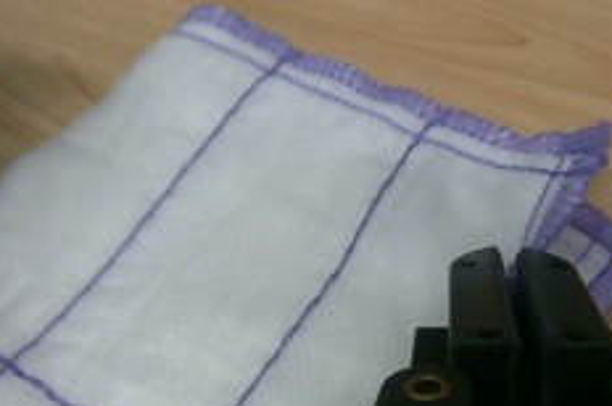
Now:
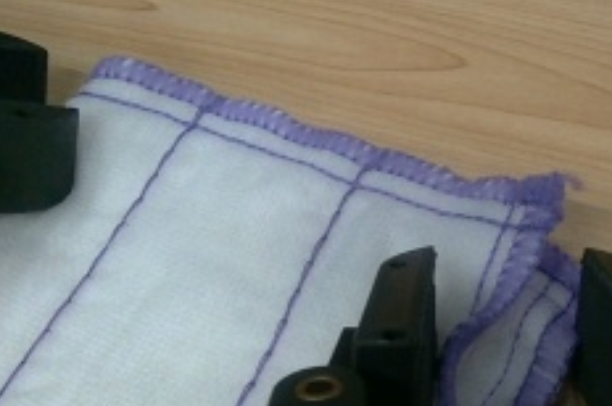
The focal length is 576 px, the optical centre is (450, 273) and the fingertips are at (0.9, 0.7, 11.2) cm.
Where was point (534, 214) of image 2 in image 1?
[581, 161]
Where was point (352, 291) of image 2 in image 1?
[414, 224]
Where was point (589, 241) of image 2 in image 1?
out of view
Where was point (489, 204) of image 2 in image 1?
[542, 156]
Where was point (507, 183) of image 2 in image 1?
[560, 137]
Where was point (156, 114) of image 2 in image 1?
[240, 58]
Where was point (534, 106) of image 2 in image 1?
[587, 84]
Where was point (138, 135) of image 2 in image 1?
[222, 72]
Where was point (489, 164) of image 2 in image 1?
[544, 125]
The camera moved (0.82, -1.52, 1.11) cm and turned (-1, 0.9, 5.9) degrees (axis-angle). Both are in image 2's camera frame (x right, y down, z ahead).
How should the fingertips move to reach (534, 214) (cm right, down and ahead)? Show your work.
Same point in image 1: (581, 161)
Lens distortion: small
Corrected for the turn = (581, 161) rotated by (1, -0.9, -5.9) degrees = (559, 138)
Parallax in y = 138 - 214 = -76 px
Pixels from centre = 138 - 273 = -135 px
Depth = (focal length * move down - pixels from centre * move ahead) / parallax = (576 * (-1.52) - (-135) * 1.11) / (-76) = (-875.52 - (-149.85)) / (-76) = -725.67 / (-76) = 9.5 cm
Right of the camera = (x - centre x) * depth / focal length = (534 - 450) * 9.5 / 576 = 1.4 cm
Down from the camera = (y - centre y) * depth / focal length = (214 - 273) * 9.5 / 576 = -1.0 cm
Offset = (right, down, depth) - fingertips = (1.4, -1.0, 9.5) - (0.9, 0.7, 11.2) = (0.5, -1.7, -1.7) cm
Would closing now pinch that exact spot? no
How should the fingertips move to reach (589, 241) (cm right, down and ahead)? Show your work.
Same point in image 1: out of view, so can't triangulate
Depth by eye ≈ 12.2 cm
Right of the camera = (x - centre x) * depth / focal length = (589 - 450) * 12.2 / 576 = 2.9 cm
Down from the camera = (y - centre y) * depth / focal length = (241 - 273) * 12.2 / 576 = -0.7 cm
Offset = (right, down, depth) - fingertips = (2.9, -0.7, 12.2) - (0.9, 0.7, 11.2) = (2.0, -1.4, 1.0) cm
Would closing now pinch that exact spot? maybe
